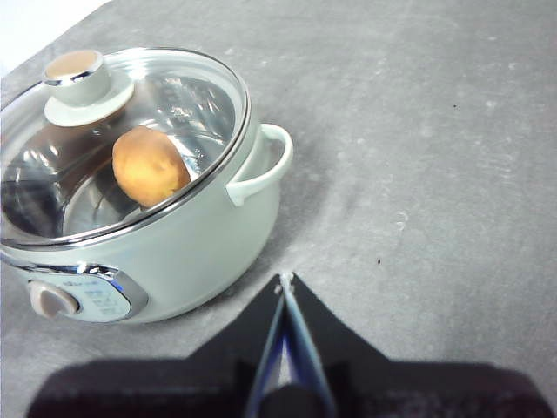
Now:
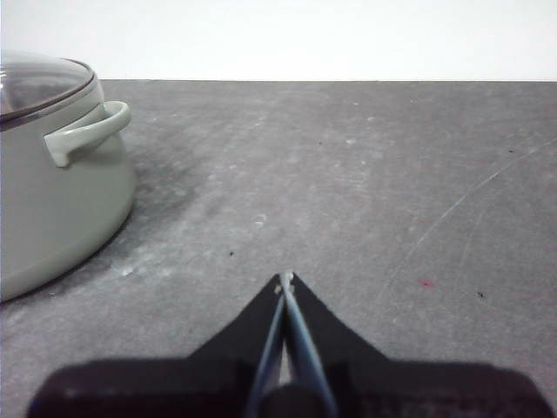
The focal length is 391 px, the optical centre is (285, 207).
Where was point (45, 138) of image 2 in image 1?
[227, 186]
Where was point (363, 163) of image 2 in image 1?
[508, 140]
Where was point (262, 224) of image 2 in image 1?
[404, 225]
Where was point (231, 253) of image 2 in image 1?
[379, 262]
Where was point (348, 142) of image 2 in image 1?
[488, 105]
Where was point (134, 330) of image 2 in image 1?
hidden
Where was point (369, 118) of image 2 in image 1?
[510, 65]
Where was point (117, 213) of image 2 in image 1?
[272, 221]
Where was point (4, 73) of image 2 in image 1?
[146, 70]
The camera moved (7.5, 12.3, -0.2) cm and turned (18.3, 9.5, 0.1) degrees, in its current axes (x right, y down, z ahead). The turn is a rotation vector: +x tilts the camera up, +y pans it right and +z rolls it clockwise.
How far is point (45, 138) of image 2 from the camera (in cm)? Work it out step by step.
Match in image 1: (227, 186)
Lens distortion: small
Corrected for the turn = (227, 186) rotated by (-18.3, -9.5, -0.1) degrees = (155, 316)
Disparity in y = 316 − 138 = 178 px
Pixels from centre = 316 − 207 = 109 px
Depth = (focal length × move down − pixels from centre × move ahead) / disparity = (391 × 12.3 − 109 × (-0.2)) / 178 = (4809.3 − (-21.8)) / 178 = 4831.1 / 178 = 27.1 cm
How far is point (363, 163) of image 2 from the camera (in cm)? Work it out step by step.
Match in image 1: (508, 140)
Lens distortion: small
Corrected for the turn = (508, 140) rotated by (-18.3, -9.5, -0.1) degrees = (428, 266)
Disparity in y = 266 − 163 = 103 px
Pixels from centre = 266 − 207 = 59 px
Depth = (focal length × move down − pixels from centre × move ahead) / disparity = (391 × 12.3 − 59 × (-0.2)) / 103 = (4809.3 − (-11.8)) / 103 = 4821.1 / 103 = 46.8 cm
